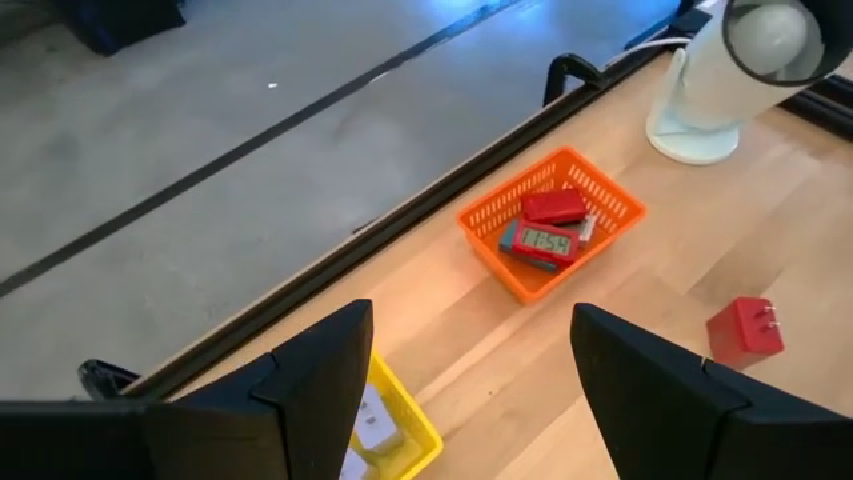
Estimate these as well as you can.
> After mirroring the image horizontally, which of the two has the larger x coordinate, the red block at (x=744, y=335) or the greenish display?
the greenish display
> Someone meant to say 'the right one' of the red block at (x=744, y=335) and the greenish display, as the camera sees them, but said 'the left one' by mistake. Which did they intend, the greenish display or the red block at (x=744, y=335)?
the red block
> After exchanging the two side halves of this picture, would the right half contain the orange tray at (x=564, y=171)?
no
